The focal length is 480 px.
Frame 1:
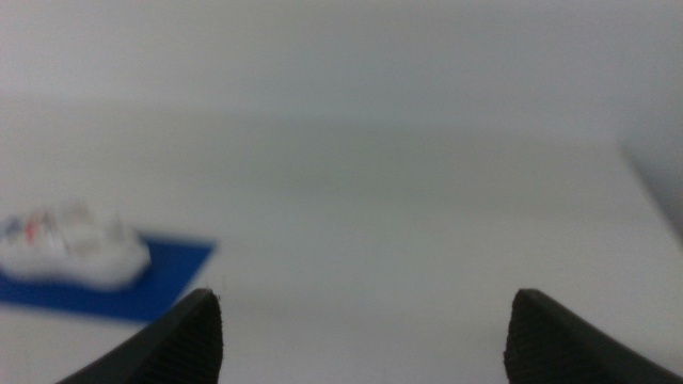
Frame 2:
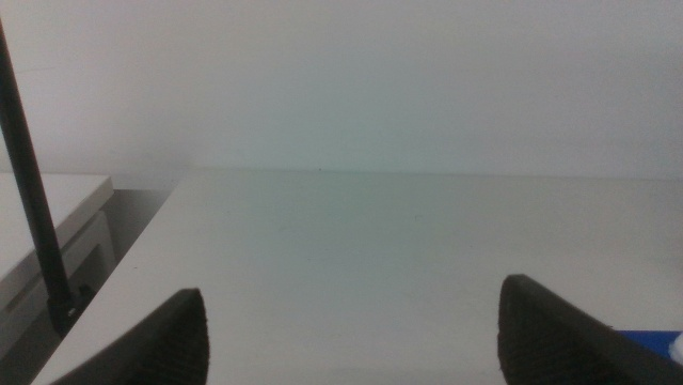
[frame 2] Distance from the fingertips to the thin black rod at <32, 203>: 41.9 centimeters.
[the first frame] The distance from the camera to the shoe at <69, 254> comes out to 36.4 centimeters.
